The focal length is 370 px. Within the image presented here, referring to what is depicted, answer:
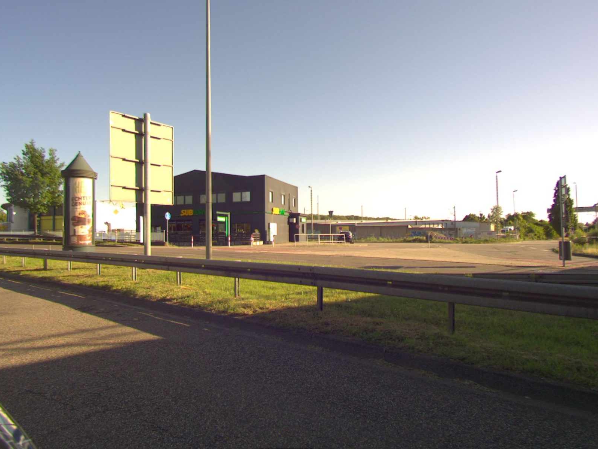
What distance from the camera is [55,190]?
3768 cm

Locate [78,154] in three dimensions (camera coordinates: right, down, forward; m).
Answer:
(-11.80, -3.61, 19.58)

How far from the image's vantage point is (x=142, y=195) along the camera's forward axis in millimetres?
13468

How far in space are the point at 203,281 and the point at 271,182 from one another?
32.2 metres

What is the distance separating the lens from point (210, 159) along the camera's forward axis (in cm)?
1146

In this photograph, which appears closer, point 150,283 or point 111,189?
point 150,283

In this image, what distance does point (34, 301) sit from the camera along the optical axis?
812 cm

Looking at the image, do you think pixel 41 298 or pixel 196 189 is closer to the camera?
pixel 41 298

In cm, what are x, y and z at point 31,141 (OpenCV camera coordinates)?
(-2687, -803, 3674)

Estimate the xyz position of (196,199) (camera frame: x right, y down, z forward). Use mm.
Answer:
(-12045, -2824, 43176)

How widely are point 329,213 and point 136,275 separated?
1028 inches

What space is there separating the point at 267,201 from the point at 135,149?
27.1 meters

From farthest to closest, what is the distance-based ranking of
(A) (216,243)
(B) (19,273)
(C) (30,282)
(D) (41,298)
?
1. (A) (216,243)
2. (B) (19,273)
3. (C) (30,282)
4. (D) (41,298)

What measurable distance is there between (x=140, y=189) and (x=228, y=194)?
2846cm

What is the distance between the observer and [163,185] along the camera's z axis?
46.4 feet

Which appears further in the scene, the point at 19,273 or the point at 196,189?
the point at 196,189

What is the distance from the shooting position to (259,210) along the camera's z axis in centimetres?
4030

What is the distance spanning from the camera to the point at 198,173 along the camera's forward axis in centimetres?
4322

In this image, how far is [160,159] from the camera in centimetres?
1411

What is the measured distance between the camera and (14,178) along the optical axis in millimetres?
35759

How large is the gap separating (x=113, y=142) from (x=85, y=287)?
563 centimetres

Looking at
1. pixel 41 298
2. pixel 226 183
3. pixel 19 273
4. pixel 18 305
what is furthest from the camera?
pixel 226 183

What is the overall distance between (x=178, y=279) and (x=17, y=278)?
5.98 m
